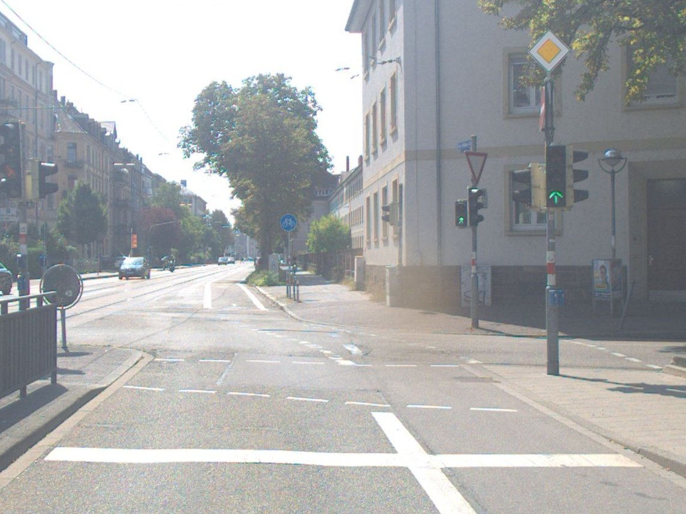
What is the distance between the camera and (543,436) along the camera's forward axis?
29.0 feet

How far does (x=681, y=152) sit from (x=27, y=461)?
21.1m

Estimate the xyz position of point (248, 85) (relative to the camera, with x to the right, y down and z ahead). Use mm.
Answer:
(-6459, -11208, 66583)

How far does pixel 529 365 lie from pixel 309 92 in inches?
2127

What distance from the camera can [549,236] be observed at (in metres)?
26.1

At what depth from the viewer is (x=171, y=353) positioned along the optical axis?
15.1 meters

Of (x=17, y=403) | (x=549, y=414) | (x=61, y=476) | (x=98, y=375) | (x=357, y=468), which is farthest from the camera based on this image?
(x=98, y=375)

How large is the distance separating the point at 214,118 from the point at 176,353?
5574cm

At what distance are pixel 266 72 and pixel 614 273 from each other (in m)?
47.9

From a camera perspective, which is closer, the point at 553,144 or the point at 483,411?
the point at 483,411

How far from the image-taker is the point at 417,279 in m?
27.0

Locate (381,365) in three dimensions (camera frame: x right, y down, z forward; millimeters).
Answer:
(562, 1527, 14464)

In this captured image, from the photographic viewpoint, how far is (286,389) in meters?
11.7

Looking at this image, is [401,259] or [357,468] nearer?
[357,468]

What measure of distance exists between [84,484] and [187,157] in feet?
192

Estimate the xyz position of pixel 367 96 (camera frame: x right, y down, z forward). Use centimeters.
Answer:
(93, -585, 3737)

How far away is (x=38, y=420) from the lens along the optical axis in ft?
27.7

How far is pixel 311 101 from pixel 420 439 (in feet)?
195

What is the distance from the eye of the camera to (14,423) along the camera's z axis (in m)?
8.16

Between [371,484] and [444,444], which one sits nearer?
[371,484]

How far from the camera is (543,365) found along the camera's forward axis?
1464cm

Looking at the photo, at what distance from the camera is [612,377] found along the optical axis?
13.1m

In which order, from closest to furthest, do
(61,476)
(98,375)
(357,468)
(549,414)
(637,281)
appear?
1. (61,476)
2. (357,468)
3. (549,414)
4. (98,375)
5. (637,281)
